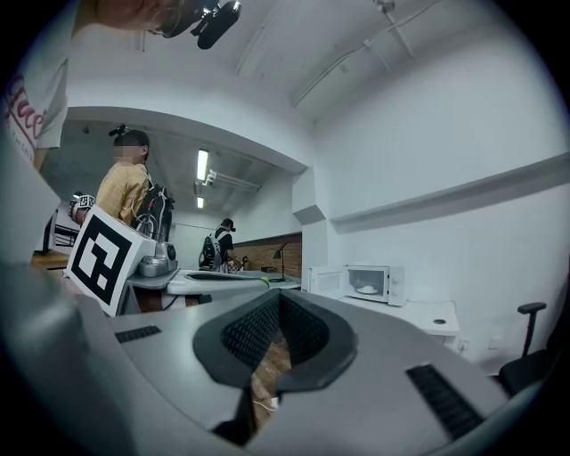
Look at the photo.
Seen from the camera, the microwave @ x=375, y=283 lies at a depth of 81.9 cm.
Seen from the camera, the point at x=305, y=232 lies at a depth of 169.7 cm.
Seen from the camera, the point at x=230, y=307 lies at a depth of 7.4 cm.
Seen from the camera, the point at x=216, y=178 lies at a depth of 314.5 cm.
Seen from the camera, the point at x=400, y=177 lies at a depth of 84.1 cm.
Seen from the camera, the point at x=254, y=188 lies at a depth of 366.4 cm.
